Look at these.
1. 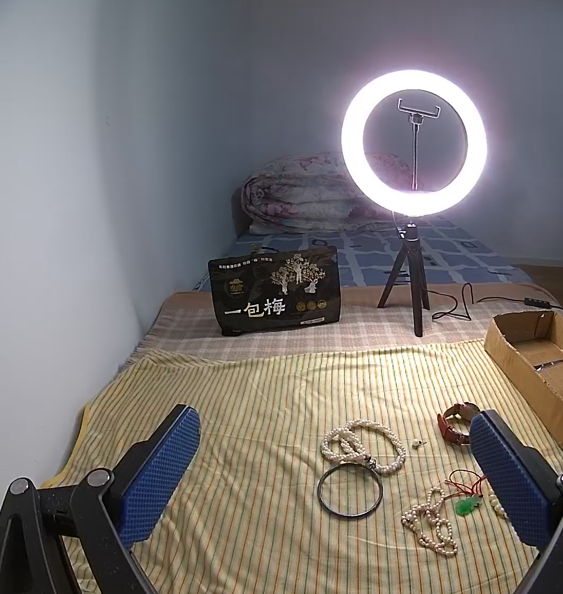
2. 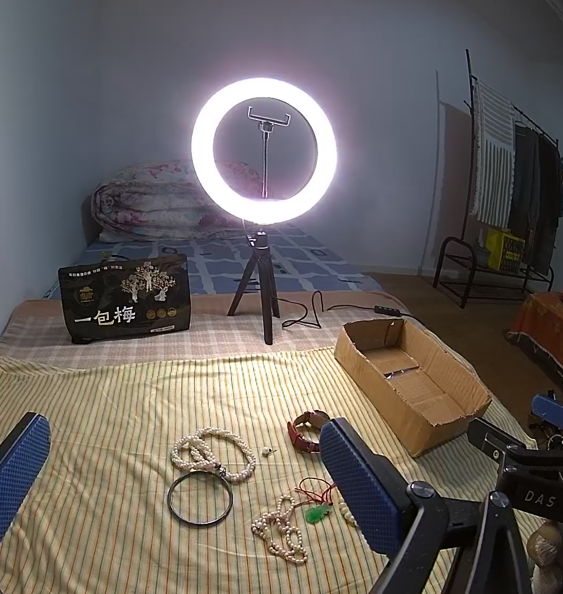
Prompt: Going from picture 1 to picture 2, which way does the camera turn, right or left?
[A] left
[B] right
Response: B

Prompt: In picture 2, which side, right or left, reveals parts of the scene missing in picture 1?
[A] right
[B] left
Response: A

